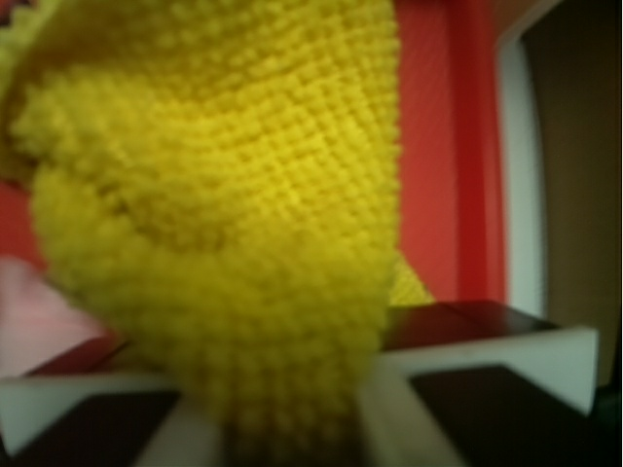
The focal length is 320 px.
### farther from camera: point (535, 236) than point (494, 151)?
Yes.

### farther from camera: point (570, 208) than point (41, 349)?
Yes.

### How far apart, point to point, are point (535, 236) and point (41, 349) in cm?
My estimate is 25.1cm.

### Estimate how far point (536, 297) lies from point (422, 39) in the physical scene. Give it in cm.
approx 15.9cm

